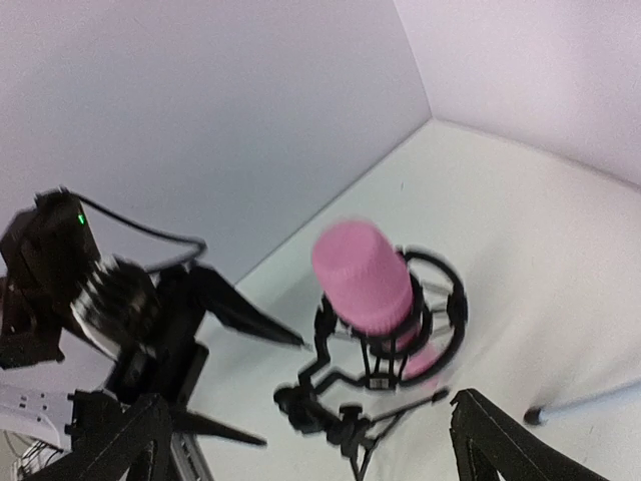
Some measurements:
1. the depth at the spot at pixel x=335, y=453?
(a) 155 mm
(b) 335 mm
(b) 335 mm
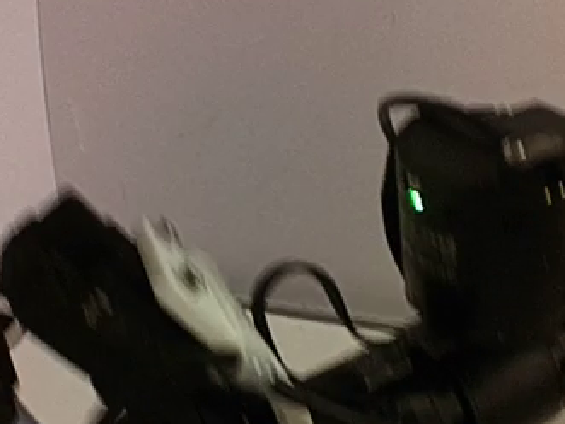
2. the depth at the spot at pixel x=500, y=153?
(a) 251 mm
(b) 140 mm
(b) 140 mm
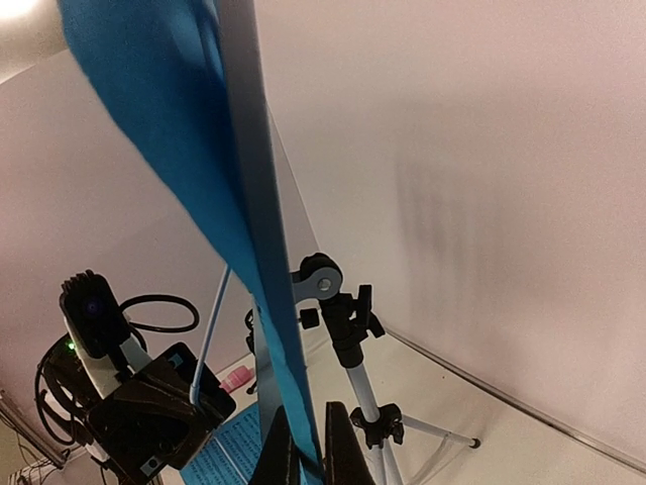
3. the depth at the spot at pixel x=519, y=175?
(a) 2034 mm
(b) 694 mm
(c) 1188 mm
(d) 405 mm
(d) 405 mm
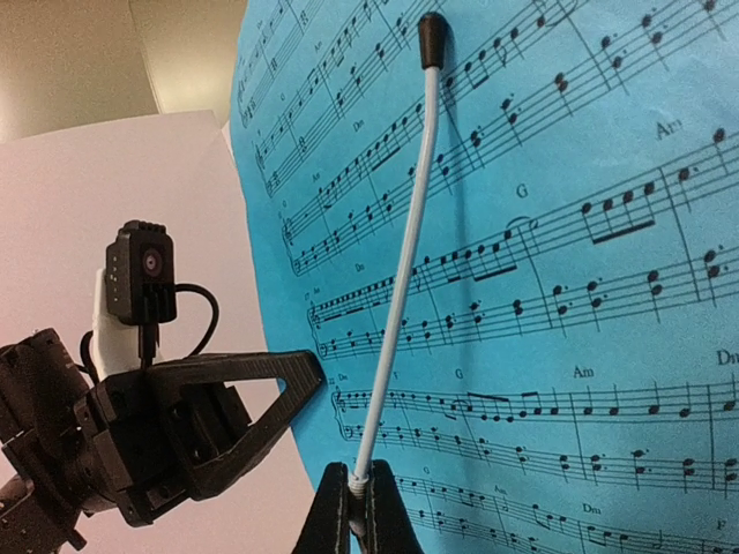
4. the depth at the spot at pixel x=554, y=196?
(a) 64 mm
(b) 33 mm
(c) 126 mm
(a) 64 mm
